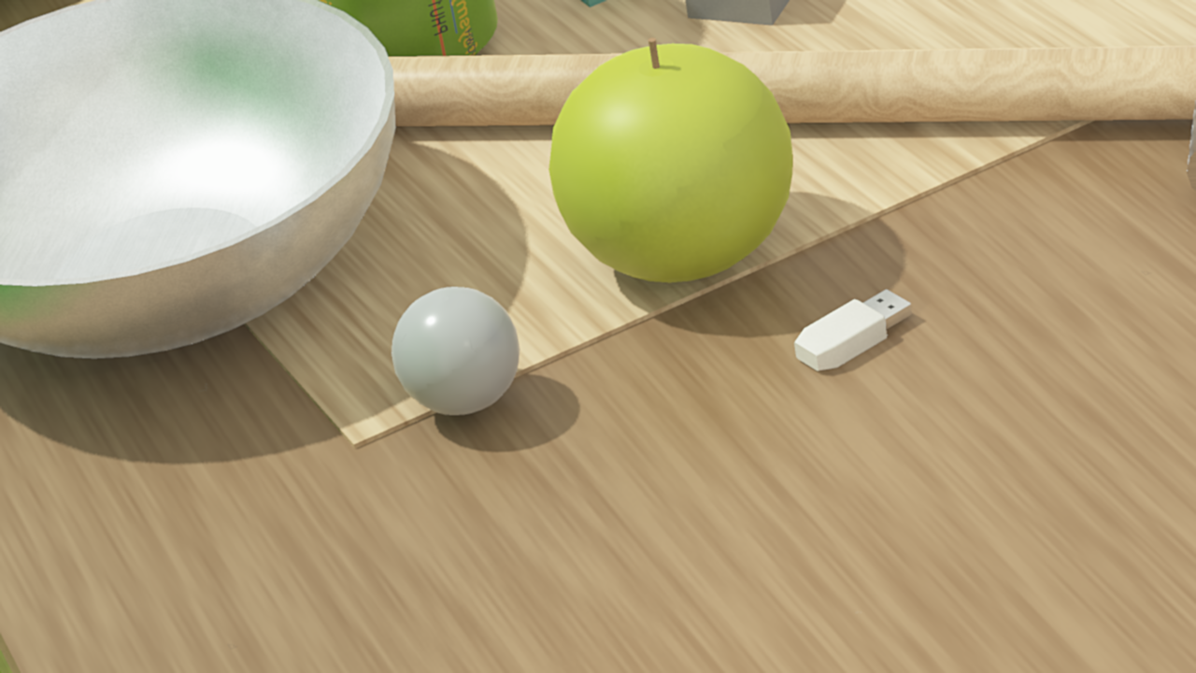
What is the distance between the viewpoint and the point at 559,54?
4.033ft

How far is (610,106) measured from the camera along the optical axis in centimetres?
106.1

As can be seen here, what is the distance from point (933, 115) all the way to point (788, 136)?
0.083 m

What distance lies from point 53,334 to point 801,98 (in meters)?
0.273

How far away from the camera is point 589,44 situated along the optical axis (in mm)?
1232

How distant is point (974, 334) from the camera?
3.460 feet

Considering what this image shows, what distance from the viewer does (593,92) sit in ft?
3.511

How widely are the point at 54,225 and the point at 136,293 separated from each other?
14.1cm

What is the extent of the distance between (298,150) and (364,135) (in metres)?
0.038

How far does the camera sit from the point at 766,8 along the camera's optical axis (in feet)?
4.004

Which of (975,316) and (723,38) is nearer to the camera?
(975,316)

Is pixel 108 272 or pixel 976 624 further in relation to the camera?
pixel 108 272

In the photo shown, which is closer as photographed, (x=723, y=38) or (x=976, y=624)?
(x=976, y=624)

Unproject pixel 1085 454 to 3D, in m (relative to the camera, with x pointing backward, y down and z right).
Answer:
(-0.997, 0.035, 0.146)

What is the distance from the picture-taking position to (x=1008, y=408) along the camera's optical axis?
1021mm

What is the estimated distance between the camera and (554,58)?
1177mm

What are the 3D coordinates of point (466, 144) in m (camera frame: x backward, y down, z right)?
(-1.188, -0.069, -0.047)

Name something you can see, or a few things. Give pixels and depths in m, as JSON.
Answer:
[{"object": "bowl", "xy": [179, 165], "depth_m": 1.185}]
